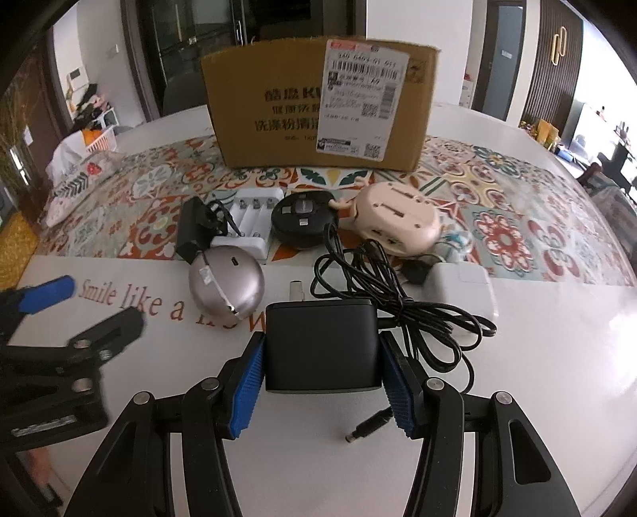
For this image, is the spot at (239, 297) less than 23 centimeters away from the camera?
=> yes
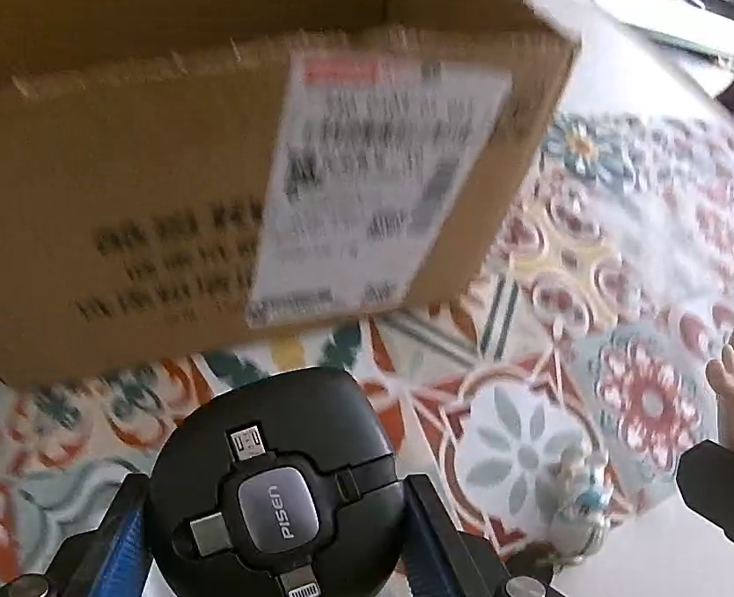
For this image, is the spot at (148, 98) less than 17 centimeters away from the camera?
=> yes
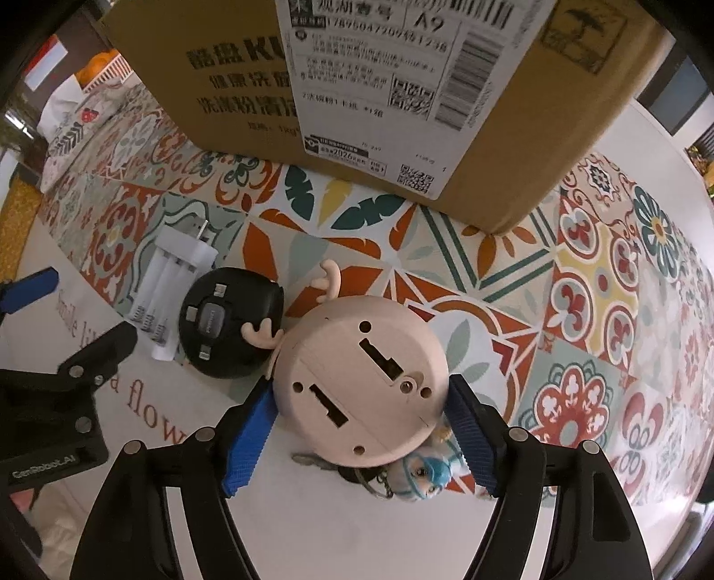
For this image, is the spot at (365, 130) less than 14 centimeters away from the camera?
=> yes
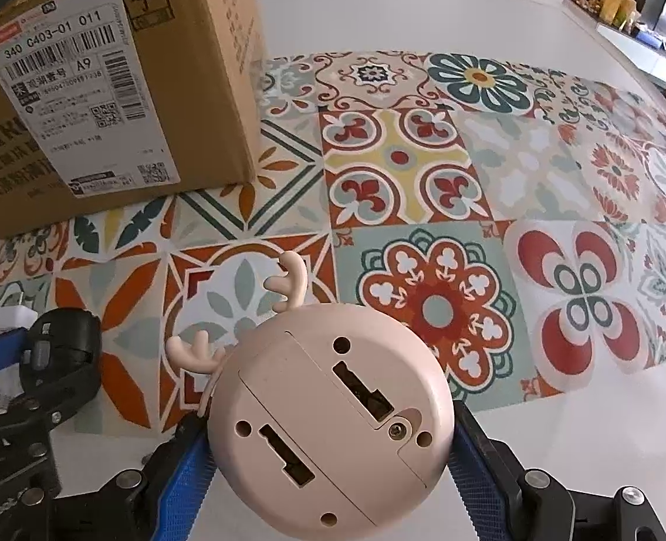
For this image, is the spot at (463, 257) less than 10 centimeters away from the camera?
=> no
